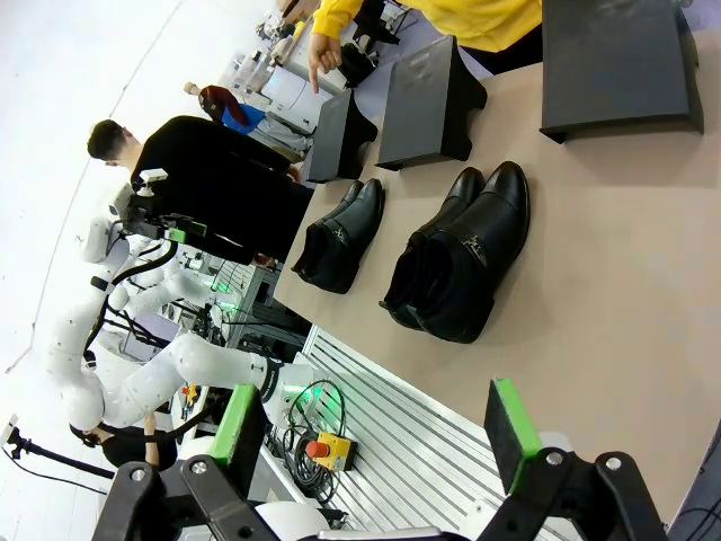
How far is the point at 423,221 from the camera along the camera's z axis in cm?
74.3

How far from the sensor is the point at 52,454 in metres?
0.466

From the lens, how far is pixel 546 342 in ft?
1.451

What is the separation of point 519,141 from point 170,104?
16.037ft

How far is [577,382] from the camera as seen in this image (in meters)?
0.390

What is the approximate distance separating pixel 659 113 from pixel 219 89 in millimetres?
4587

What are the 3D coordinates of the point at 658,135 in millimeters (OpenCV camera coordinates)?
(360, -173, 380)

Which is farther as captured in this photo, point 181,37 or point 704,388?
point 181,37

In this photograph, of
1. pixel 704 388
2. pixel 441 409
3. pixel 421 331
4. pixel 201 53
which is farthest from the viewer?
pixel 201 53

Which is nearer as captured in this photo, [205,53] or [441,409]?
[441,409]

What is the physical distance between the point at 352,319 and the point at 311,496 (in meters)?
0.502

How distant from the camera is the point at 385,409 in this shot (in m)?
0.852

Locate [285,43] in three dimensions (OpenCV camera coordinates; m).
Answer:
(-0.782, -2.426, 3.687)

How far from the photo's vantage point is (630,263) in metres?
0.379

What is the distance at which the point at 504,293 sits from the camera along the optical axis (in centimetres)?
52.4

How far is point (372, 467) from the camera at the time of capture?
0.815 meters

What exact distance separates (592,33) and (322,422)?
3.352 ft

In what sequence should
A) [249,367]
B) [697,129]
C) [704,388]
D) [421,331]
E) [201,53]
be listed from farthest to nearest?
[201,53] > [249,367] > [421,331] > [697,129] > [704,388]

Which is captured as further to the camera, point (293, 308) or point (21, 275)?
point (21, 275)

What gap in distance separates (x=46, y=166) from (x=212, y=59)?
2.445 metres

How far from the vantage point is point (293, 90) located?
3.958m

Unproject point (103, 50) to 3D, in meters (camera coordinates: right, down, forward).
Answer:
(-3.094, -2.734, 3.639)

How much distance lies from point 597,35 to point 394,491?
2.743ft
